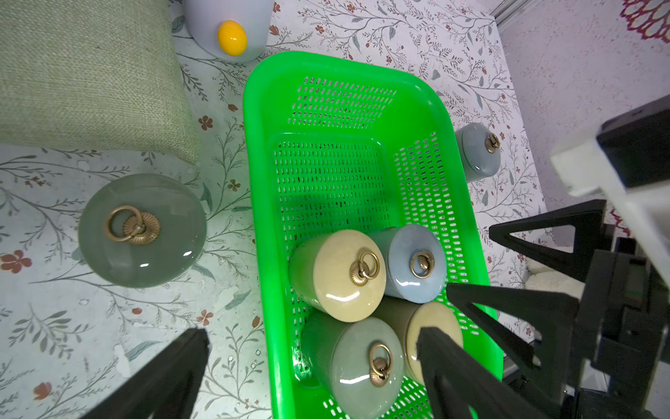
Query: How much left-right adjustment before the fingers are lined up with the grey-green tea canister seen at [143, 254]? In mm, please. Return JSON. Use signs: + is right.
Result: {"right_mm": -122}
Query: How far does the bright green basket seen at [354, 159] sit from the gripper fingertips? In mm, please. Return JSON.
Result: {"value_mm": 287}
Query: side-to-side offset of the green canister seen at [354, 354] from fingertips
In mm, please. Return JSON. Count right as positive.
Result: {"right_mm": 29}
Query: Where does the green canister seen at [354, 354] lie vertically with respect to the gripper's line of approach, according to the wrist camera? In mm, please. Return JSON. Positive means down.
Result: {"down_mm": 110}
Query: What distance along the pointing axis separates the jaws from the grey-green tea canister seen at [143, 254]? In mm, please. Return JSON.
Result: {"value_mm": 69}
Query: How far does the green canister seen at [354, 354] lie from the point of view of this shot? In mm, please. Return JSON.
Result: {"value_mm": 203}
